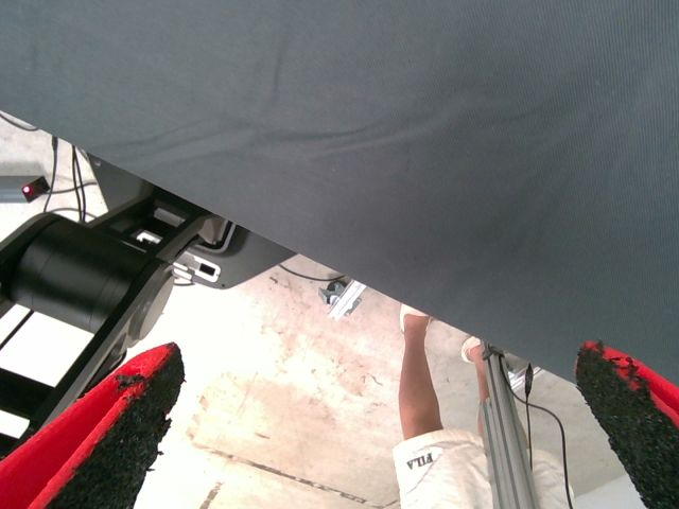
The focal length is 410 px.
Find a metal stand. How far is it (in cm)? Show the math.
Location: (510, 472)
Opposite edges: (483, 431), (521, 424)
Span in pixels = sqrt((521 - 483)^2 + (431 - 424)^2) = 39 px
True span: about 8.7 cm
Distance from the camera = focal length * true span / span in pixels = 410 * 8.7 / 39 = 91.5 cm
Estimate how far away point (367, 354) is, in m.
1.658
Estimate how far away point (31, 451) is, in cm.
6.3
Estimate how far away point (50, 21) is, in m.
0.200
